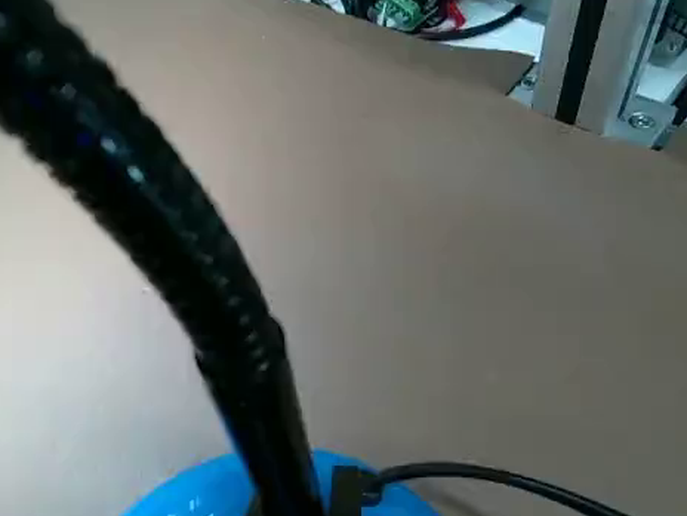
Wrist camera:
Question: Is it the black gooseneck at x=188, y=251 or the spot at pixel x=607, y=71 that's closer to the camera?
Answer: black gooseneck at x=188, y=251

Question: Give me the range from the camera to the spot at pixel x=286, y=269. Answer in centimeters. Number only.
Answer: 25.4

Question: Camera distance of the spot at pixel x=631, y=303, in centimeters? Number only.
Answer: 22.4

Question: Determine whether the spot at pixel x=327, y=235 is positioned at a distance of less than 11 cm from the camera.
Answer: No

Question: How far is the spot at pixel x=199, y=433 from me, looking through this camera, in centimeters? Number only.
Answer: 21.0

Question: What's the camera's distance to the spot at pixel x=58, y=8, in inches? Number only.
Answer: 17.2

